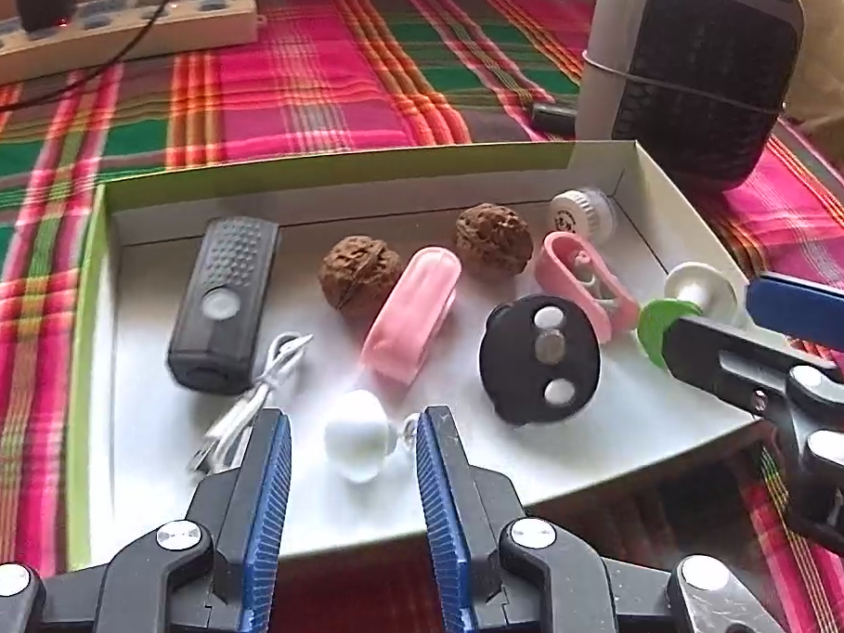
**The pink clip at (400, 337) stays put; if you carried the black remote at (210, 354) there, would you move it right or left across the image? Answer in JSON.**
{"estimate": "right"}

**Would you say the pink clip is wider than 4cm? Answer in JSON.**
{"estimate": false}

